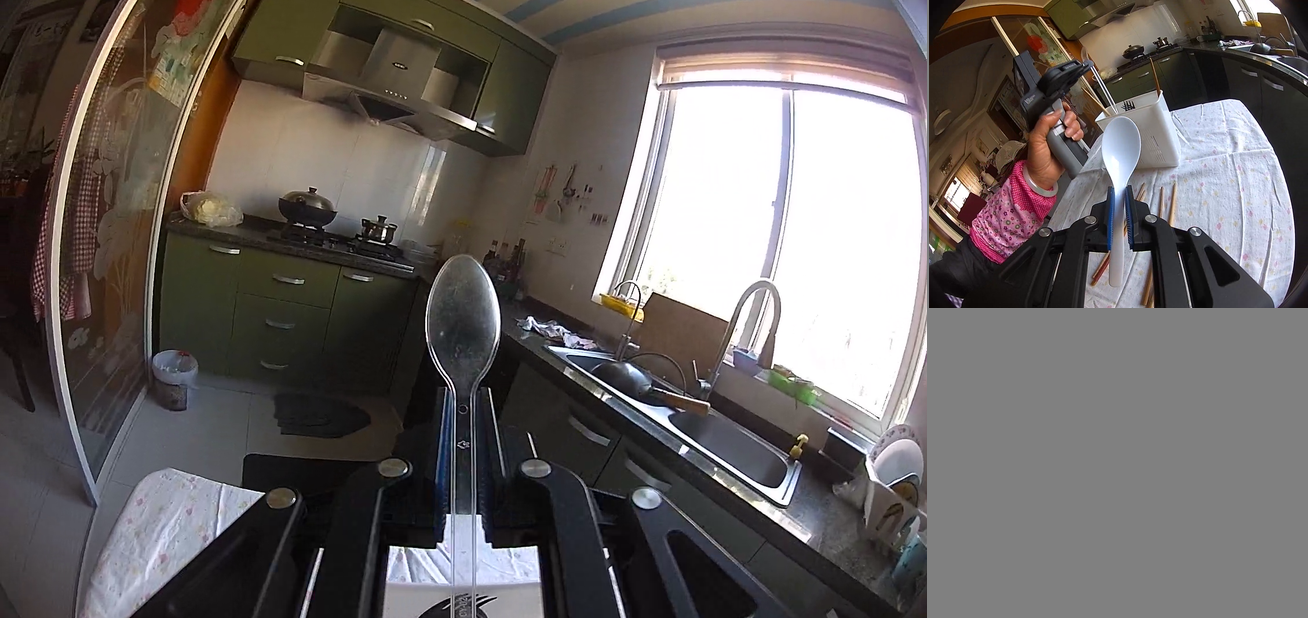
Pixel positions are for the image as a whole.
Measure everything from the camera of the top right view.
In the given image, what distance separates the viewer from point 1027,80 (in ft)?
0.497

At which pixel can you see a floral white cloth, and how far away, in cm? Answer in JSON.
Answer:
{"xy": [1225, 177], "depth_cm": 21.6}

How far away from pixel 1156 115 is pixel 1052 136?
16.4 centimetres

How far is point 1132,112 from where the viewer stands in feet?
0.783

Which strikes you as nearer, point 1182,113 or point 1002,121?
point 1182,113

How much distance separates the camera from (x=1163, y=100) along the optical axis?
0.238 meters

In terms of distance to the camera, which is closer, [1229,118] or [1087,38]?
[1229,118]

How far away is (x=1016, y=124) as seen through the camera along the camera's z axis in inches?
128.34

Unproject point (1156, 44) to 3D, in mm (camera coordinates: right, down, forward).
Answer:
(509, -1471, 1446)

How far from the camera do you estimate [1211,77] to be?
947 mm

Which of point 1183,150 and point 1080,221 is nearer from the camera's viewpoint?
point 1080,221

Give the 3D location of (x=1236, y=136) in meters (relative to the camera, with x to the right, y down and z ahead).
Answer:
(0.277, -0.046, 0.254)

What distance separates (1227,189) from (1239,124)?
0.637ft

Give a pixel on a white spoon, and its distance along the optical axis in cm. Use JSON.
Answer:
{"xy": [1120, 151], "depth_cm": 14.1}

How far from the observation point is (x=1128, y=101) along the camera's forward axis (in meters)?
0.286

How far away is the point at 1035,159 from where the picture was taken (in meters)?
0.184

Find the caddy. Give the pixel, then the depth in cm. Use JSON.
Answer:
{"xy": [1156, 133], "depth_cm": 25.4}

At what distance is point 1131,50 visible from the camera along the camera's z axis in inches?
58.53

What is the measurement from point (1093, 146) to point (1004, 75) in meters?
3.449
